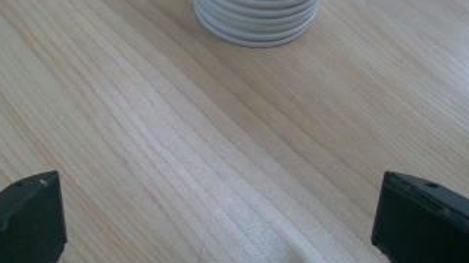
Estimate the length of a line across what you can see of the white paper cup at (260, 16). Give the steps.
Actual size ~ 6.4 cm
Opposite edges: (197, 16), (313, 16)
Size in pixels = 313 - 197 = 116 px
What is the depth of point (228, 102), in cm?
16.1
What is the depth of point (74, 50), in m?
0.18
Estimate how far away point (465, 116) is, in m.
0.16
